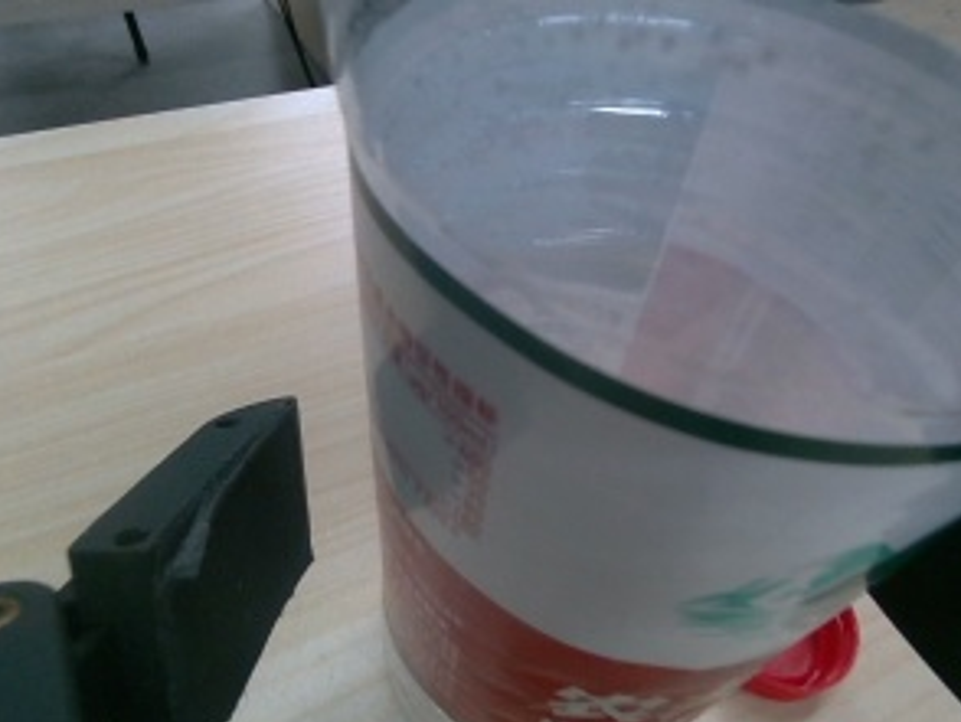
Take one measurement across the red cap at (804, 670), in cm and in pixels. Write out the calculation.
Physical size ≈ 2.5 cm
Opposite edges: (765, 697), (858, 635)
Size in the image = √((858 - 765)² + (697 - 635)²) = 112 px
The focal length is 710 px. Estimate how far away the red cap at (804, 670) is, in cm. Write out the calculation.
Depth = focal length · physical size / size in the image = 710 · 2.5 / 112 = 15.8 cm
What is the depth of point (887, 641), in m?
0.164
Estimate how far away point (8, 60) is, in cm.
146.8
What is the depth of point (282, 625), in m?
0.153
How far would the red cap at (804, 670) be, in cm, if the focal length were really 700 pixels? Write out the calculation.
Depth = focal length · physical size / size in the image = 700 · 2.5 / 112 = 15.6 cm
